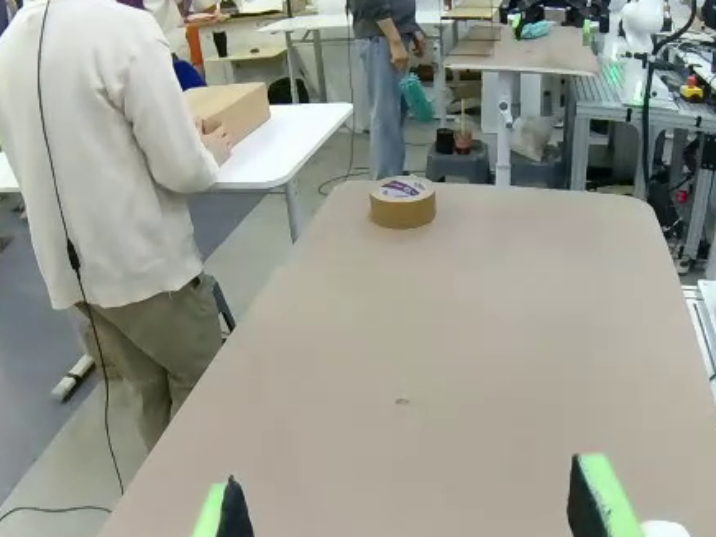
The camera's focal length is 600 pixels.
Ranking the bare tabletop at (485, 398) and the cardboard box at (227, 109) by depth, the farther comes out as the cardboard box.
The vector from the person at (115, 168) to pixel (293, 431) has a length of 57 cm.
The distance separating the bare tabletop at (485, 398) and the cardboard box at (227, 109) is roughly 102 cm.
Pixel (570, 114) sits 222 cm from the camera.
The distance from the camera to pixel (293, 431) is 60 cm.
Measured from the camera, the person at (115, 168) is 92 cm away.
